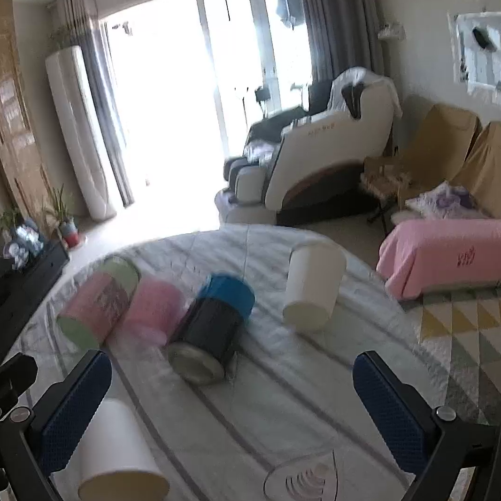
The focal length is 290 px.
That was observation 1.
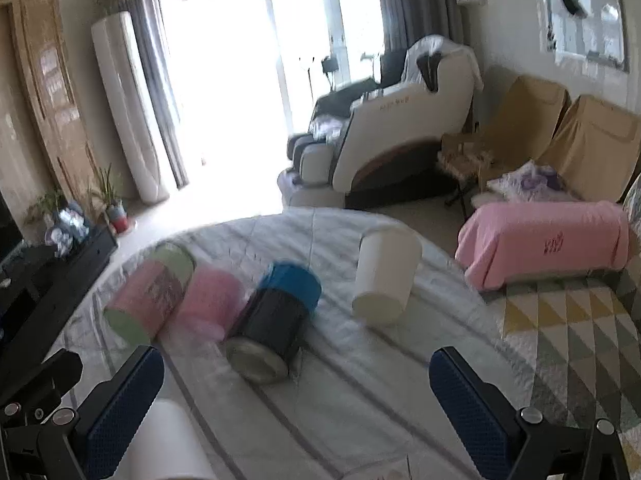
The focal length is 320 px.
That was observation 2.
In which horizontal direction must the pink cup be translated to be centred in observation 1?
right
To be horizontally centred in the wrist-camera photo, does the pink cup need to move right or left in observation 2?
right
